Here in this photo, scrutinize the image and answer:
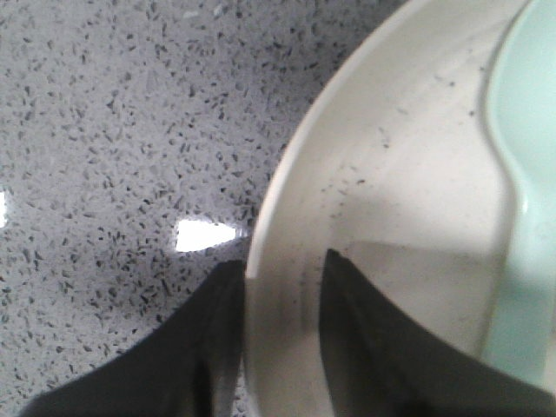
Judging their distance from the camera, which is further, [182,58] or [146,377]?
[182,58]

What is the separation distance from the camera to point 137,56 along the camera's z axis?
0.436 feet

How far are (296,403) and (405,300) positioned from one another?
0.04 meters

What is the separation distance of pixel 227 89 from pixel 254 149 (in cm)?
2.0

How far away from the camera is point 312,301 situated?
128 millimetres

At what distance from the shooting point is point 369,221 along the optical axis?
0.422ft

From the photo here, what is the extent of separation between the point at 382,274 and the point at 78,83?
0.11 metres

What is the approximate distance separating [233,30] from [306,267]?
75 mm

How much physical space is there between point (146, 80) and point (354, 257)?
8.4 centimetres

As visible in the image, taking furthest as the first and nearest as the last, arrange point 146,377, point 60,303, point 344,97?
1. point 60,303
2. point 344,97
3. point 146,377

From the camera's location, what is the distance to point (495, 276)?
12.6 centimetres

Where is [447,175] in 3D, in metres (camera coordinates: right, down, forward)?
(0.050, -0.004, 0.125)

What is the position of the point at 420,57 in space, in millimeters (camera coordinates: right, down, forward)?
(39, -37, 119)

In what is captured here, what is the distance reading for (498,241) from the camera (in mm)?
125

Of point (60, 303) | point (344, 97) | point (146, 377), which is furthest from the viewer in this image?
point (60, 303)

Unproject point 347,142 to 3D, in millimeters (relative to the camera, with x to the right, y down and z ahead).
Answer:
(20, -13, 124)

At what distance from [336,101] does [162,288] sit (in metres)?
0.08

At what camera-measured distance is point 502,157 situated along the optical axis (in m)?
0.12

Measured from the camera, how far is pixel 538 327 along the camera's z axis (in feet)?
0.41

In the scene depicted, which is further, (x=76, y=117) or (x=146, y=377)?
(x=76, y=117)

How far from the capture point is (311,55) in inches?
5.02

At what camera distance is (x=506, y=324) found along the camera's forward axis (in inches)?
4.96
